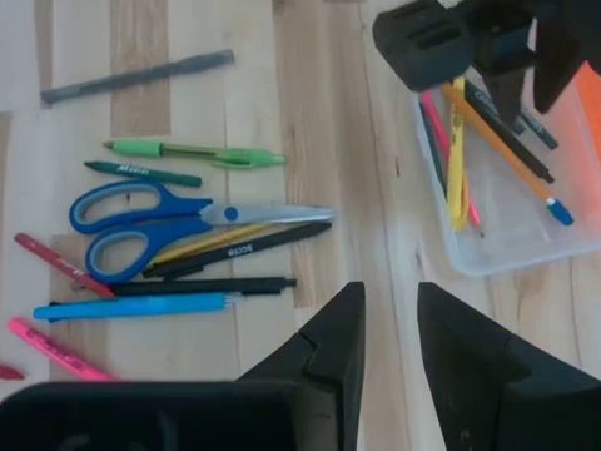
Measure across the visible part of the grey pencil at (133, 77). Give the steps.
True size ≈ 15.3 cm
Opposite edges: (41, 99), (233, 55)
Size in pixels = sqrt((233 - 41)^2 + (99 - 55)^2) = 197 px
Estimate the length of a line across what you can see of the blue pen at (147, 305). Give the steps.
True size ≈ 13.2 cm
Opposite edges: (34, 312), (227, 301)
Size in pixels = sqrt((227 - 34)^2 + (312 - 301)^2) = 193 px
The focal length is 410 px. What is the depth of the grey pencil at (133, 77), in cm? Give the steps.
Distance = focal length * true size / size in pixels = 410 * 15.3 / 197 = 31.8 cm
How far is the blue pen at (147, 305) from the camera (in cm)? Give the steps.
Distance = focal length * true size / size in pixels = 410 * 13.2 / 193 = 28.0 cm
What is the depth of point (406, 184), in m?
0.34
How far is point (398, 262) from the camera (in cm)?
32.7
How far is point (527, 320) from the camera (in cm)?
33.1
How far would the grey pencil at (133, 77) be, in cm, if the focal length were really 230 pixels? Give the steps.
Distance = focal length * true size / size in pixels = 230 * 15.3 / 197 = 17.9 cm
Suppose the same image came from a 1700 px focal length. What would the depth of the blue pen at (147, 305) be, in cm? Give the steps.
Distance = focal length * true size / size in pixels = 1700 * 13.2 / 193 = 116.3 cm
